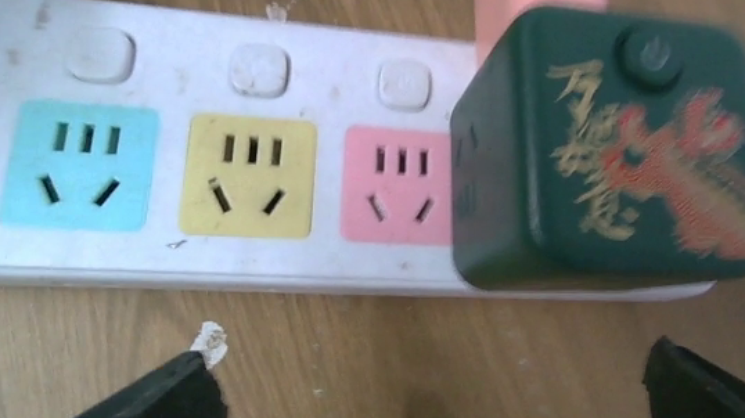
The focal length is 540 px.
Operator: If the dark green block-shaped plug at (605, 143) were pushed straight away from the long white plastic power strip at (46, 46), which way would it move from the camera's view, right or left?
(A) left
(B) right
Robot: (B)
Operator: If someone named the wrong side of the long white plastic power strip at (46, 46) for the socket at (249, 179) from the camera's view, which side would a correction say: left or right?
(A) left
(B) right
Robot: (B)
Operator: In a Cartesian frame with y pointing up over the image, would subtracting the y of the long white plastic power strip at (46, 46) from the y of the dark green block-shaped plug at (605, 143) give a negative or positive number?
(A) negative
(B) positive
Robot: (A)
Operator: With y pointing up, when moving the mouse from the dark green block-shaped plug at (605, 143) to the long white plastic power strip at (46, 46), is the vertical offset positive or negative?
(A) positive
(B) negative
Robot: (A)
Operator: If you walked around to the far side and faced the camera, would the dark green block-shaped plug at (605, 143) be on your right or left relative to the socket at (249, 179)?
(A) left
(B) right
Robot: (A)
